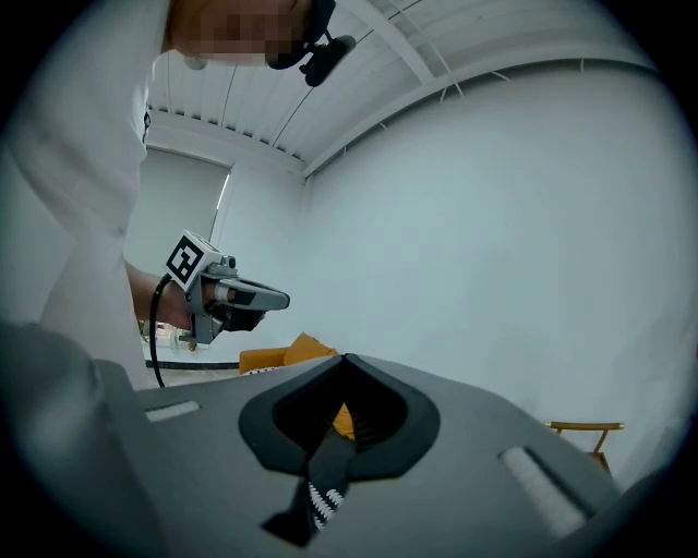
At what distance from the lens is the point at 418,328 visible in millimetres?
880

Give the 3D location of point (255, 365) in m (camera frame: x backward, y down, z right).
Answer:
(-1.284, 0.811, -0.845)

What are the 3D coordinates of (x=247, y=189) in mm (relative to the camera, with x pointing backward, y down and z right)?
(-1762, -1127, -1292)

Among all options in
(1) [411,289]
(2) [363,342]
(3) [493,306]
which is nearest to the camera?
(3) [493,306]

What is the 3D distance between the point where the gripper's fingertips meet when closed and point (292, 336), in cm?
204.2

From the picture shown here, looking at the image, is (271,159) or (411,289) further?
(271,159)

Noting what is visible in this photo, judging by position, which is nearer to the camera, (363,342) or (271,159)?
(363,342)

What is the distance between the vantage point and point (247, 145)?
5.264ft

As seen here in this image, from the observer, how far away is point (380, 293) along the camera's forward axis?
44.16 inches

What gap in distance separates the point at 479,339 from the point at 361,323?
0.768 meters

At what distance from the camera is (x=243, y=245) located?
1.788 meters

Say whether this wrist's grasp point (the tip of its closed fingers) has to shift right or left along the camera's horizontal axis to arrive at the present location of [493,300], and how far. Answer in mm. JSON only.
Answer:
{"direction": "right", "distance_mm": 675}

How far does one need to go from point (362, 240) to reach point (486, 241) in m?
0.887

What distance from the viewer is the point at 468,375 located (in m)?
0.616

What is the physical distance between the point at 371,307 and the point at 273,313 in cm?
146.0

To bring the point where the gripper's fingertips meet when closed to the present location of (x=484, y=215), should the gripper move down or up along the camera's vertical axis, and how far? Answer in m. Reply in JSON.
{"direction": "up", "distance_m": 0.375}

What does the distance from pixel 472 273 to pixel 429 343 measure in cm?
43.9

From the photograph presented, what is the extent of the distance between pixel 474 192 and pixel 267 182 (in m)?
2.317

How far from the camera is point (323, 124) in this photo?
1480mm

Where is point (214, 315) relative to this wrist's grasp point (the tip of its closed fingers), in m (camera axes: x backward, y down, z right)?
(-0.081, 0.000, -0.178)

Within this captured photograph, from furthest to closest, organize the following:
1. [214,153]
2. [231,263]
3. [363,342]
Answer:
[214,153] > [363,342] > [231,263]

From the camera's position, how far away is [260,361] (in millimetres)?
1315

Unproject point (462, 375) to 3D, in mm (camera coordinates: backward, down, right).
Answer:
(-634, 479, 557)

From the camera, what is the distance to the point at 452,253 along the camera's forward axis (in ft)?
2.646

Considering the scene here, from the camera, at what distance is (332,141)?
171.3cm

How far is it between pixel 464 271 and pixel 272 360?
1671 millimetres

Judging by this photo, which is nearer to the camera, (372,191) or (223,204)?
(372,191)
